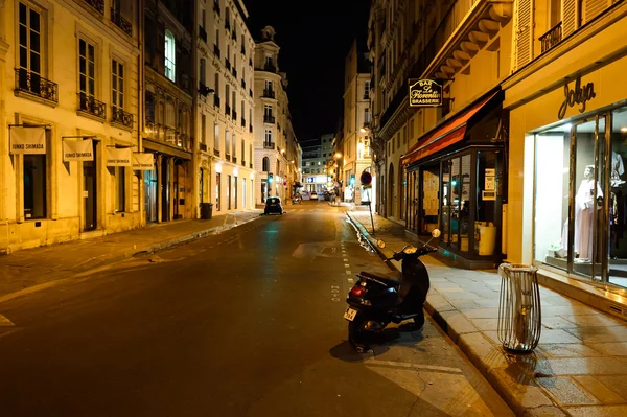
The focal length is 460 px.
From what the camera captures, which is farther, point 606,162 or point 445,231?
point 445,231

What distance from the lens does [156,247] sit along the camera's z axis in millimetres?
15281

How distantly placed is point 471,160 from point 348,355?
704cm

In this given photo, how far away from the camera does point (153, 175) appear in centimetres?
2431

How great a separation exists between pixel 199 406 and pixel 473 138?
9164mm

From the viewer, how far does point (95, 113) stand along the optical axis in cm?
1744

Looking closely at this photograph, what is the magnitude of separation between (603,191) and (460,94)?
8.28 m

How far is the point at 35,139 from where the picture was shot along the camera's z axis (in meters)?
12.9

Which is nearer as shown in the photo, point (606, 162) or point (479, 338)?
point (479, 338)

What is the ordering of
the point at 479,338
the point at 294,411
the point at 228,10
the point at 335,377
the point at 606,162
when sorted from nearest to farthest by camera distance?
the point at 294,411 → the point at 335,377 → the point at 479,338 → the point at 606,162 → the point at 228,10

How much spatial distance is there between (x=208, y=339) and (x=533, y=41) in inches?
338

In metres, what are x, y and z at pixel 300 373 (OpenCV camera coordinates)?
(-0.13, 1.69, 4.71)

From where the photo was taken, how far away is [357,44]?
6494 cm

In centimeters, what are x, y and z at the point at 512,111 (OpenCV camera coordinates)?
(446, -218, 1030)

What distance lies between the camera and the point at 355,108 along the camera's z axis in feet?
207

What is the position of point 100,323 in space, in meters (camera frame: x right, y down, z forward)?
(-3.02, 1.63, 6.53)

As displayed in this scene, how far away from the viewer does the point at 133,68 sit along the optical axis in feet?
67.3

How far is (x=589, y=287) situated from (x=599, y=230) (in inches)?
43.6

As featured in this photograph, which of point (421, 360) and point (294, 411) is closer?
point (294, 411)

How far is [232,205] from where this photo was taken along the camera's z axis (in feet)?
133

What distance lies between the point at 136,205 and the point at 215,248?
23.7ft

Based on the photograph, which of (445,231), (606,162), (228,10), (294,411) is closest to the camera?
(294,411)

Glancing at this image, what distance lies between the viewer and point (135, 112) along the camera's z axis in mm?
20719
